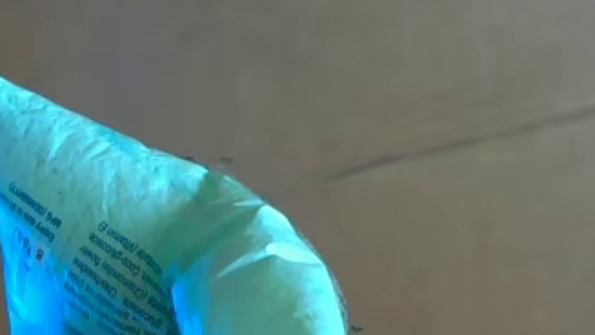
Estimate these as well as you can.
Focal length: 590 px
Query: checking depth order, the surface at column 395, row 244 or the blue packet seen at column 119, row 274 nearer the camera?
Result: the blue packet seen at column 119, row 274
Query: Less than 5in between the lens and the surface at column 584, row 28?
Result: no
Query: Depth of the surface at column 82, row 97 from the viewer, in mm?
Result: 217mm
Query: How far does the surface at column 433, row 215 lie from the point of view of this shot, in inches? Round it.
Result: 9in
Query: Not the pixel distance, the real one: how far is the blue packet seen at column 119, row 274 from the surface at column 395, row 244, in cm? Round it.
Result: 17cm
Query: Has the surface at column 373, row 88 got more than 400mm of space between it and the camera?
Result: no
